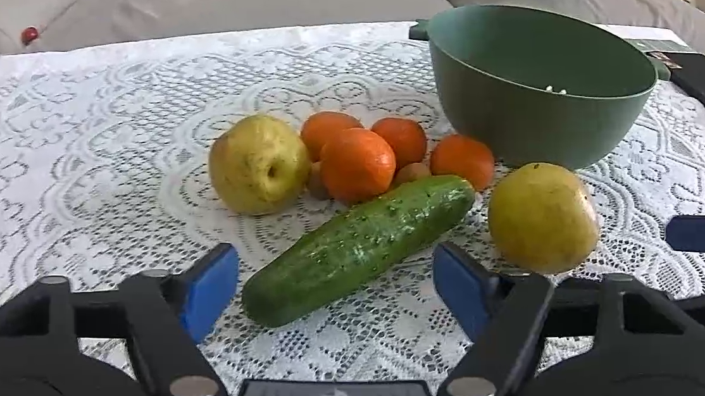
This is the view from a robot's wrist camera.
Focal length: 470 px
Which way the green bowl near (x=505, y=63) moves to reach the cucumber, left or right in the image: left.
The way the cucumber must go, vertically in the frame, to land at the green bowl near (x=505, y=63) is up.
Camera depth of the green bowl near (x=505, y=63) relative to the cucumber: farther.
